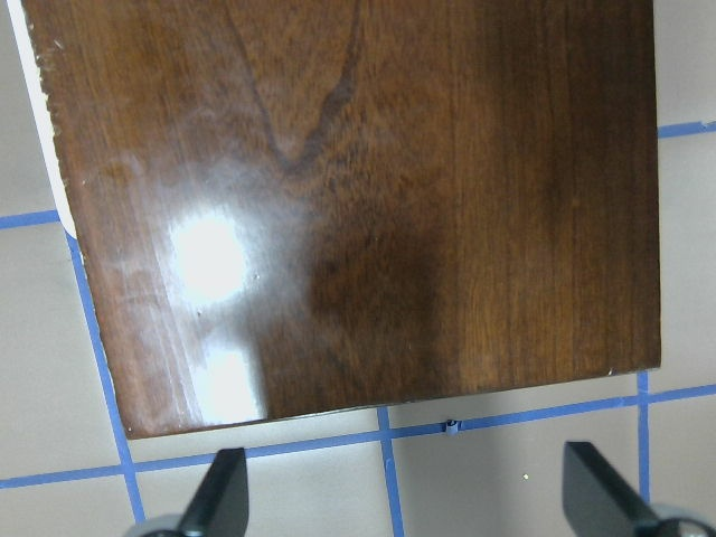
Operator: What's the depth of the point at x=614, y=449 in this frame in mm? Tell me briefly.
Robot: Somewhere near 491 millimetres.
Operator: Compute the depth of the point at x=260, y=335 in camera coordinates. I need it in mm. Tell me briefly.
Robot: Maybe 241 millimetres.
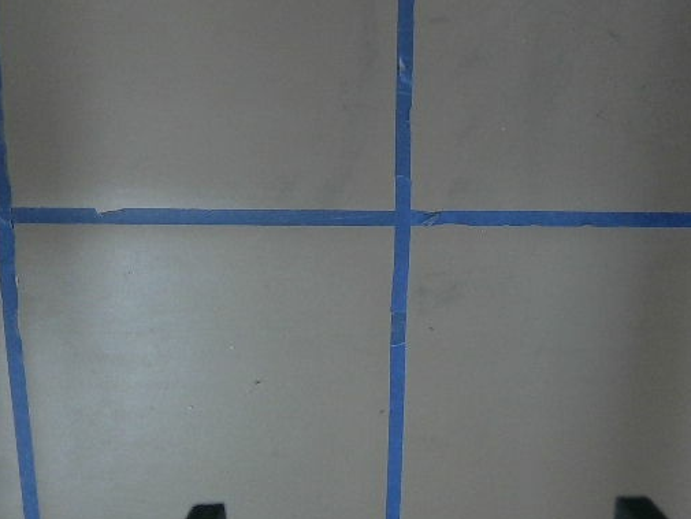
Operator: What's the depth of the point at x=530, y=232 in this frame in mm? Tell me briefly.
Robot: Somewhere near 418 millimetres.
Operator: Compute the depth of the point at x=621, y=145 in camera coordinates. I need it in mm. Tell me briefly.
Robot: Maybe 411 millimetres.
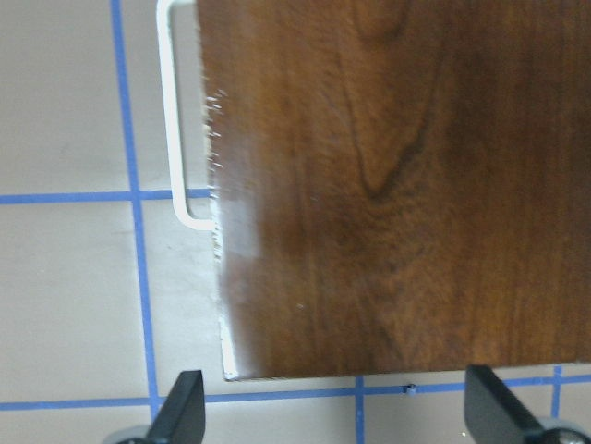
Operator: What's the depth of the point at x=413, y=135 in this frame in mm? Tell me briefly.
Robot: Somewhere near 258 millimetres.
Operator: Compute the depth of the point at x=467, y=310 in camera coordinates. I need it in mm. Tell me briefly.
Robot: Maybe 278 millimetres.
